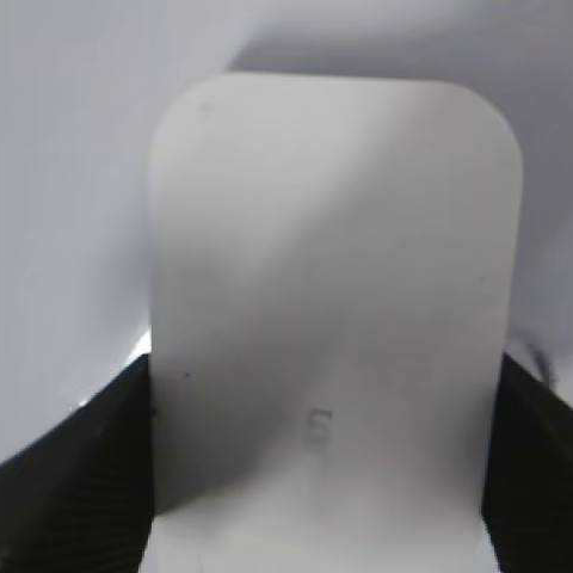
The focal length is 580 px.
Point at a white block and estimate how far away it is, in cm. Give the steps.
Position in the image: (325, 324)
Edge pixels: (152, 322), (506, 322)
Apparent span = 506 - 152 = 354 px
Physical span ≈ 6.0 cm
Depth = focal length × physical span / apparent span = 580 × 6.0 / 354 = 9.8 cm
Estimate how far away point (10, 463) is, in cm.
7.8
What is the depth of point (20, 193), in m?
0.139
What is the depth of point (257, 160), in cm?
9.4
